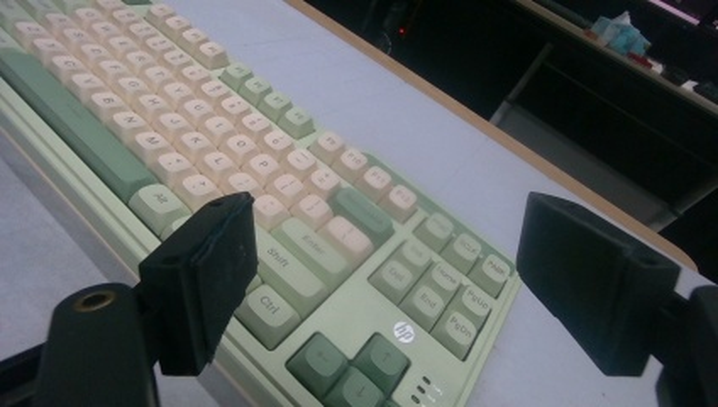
| farther one between point <585, 29> and point <652, 141> | point <652, 141> |
| more distant: point <588, 363> or point <393, 302> | point <588, 363> |
| point <110, 211> z distance from camera | 16cm |
| lens-to-point <505, 333> distance | 22cm |
